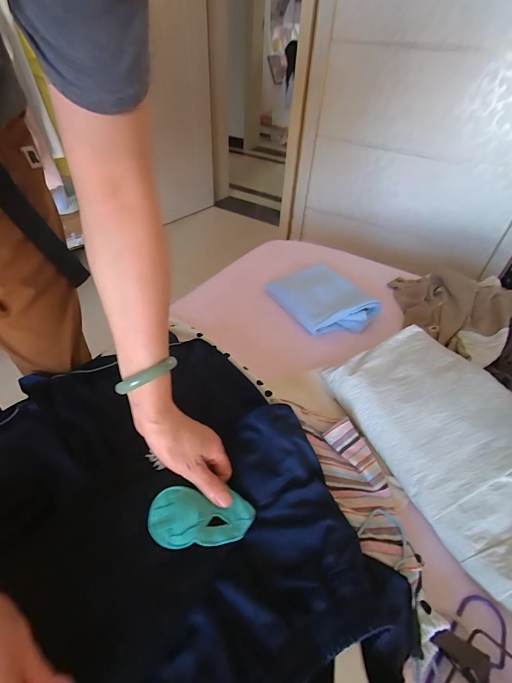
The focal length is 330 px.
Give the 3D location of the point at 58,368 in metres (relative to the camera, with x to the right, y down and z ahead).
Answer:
(-0.304, 0.042, 0.501)

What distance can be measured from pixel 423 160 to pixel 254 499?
113.0 cm

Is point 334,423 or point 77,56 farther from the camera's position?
point 334,423

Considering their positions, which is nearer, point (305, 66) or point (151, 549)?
point (151, 549)

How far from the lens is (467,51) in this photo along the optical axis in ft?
2.836

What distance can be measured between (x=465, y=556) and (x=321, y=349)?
36.7cm

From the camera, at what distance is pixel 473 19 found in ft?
2.718

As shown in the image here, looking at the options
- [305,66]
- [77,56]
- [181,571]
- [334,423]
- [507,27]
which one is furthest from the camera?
[305,66]

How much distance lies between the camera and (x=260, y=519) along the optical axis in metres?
0.360

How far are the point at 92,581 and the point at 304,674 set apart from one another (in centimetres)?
20.1

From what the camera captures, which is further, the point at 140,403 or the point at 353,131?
the point at 353,131

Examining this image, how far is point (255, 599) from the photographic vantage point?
298 mm

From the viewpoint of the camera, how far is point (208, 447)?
1.168ft

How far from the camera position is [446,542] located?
0.362 metres

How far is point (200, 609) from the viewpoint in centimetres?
29.5

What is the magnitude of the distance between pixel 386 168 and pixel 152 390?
114.2cm

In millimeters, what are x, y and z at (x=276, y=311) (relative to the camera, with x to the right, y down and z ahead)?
(43, -64, 694)

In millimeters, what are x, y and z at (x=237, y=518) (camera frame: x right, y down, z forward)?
(-20, 188, 347)

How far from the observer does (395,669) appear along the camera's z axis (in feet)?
0.882

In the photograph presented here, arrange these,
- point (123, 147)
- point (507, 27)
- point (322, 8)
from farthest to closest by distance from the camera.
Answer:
point (322, 8)
point (507, 27)
point (123, 147)

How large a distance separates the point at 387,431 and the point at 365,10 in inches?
44.67

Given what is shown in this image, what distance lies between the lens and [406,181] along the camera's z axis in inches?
43.05

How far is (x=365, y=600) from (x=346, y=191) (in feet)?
4.134
